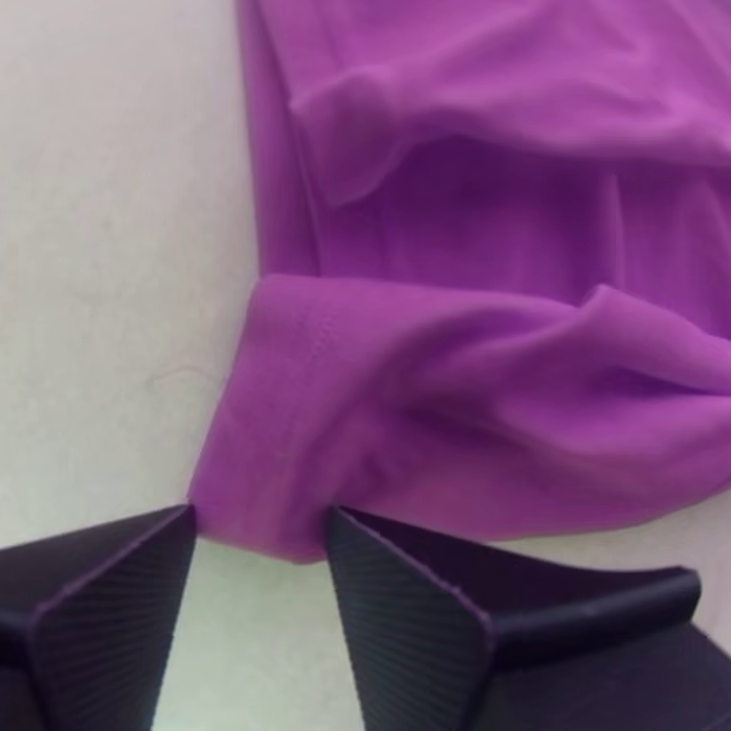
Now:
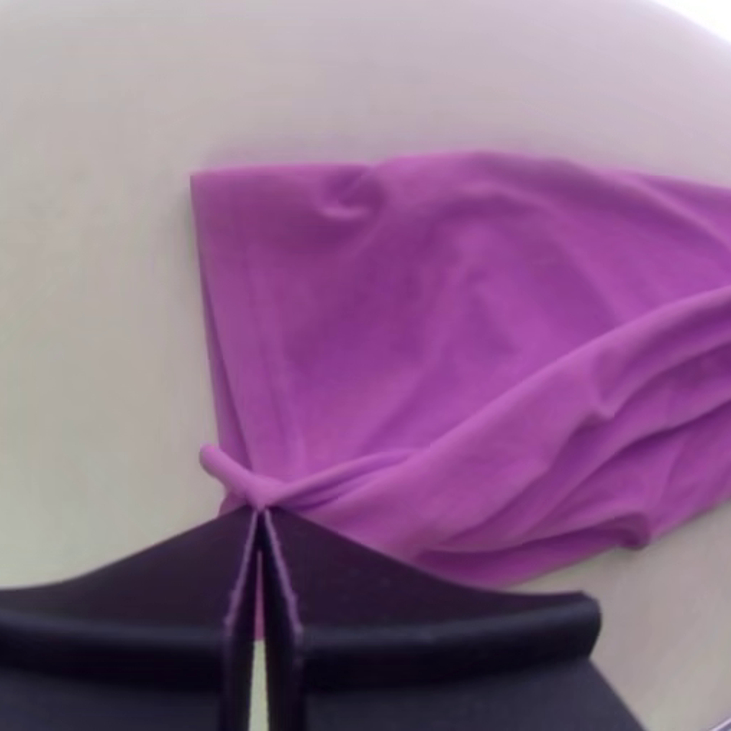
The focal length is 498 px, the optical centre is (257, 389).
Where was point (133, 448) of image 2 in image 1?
[110, 105]
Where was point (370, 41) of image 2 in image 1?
out of view
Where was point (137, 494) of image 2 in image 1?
[107, 168]
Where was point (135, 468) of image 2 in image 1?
[110, 131]
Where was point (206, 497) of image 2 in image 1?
[216, 164]
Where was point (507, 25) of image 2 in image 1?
out of view
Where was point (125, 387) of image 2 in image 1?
[111, 36]
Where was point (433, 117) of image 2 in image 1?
out of view
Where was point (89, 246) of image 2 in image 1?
out of view
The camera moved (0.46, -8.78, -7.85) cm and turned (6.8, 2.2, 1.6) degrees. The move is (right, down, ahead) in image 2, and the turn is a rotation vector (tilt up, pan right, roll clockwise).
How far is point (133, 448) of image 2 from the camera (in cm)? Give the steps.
Same point in image 1: (110, 105)
Lens distortion: too large to triangulate
Estimated depth ≈ 20.3 cm
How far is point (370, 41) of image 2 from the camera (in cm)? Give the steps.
Same point in image 1: out of view, so can't triangulate
Estimated depth ≈ 20.8 cm
